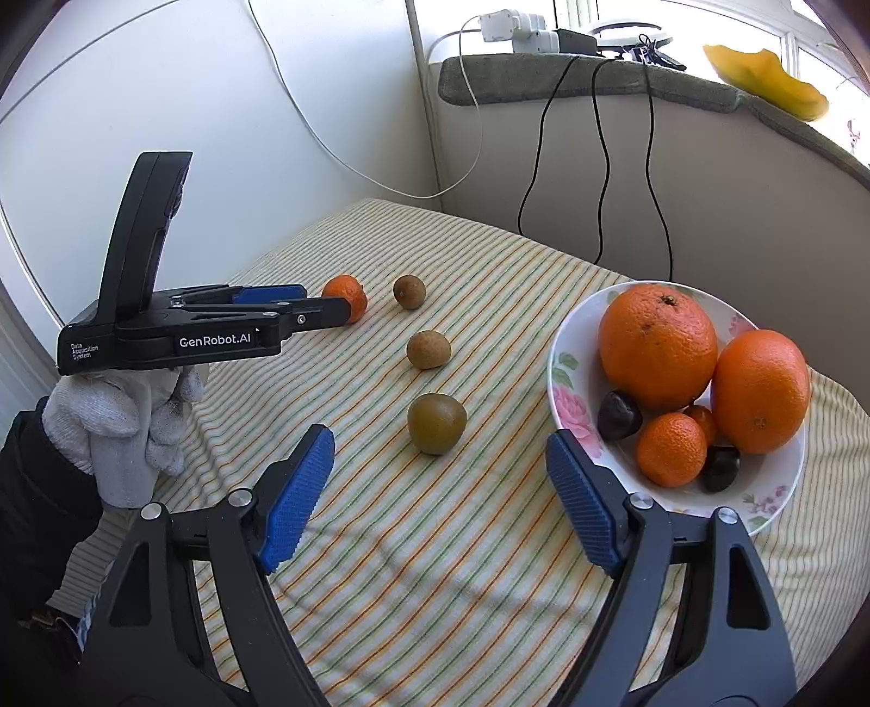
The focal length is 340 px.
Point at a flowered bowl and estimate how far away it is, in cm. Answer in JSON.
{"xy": [578, 384], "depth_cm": 16.8}
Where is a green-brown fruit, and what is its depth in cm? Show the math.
Pixel: (436, 418)
Opposite edges: (437, 394), (437, 454)
Size in the image = 454 - 394 = 60 px
Actual size: about 3.2 cm
Distance = focal length * actual size / size in the image = 340 * 3.2 / 60 = 18.1 cm
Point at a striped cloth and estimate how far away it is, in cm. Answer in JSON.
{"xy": [436, 580], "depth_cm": 12.6}
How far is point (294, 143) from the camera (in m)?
0.352
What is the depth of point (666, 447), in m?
0.121
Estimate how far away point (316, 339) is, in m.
0.261
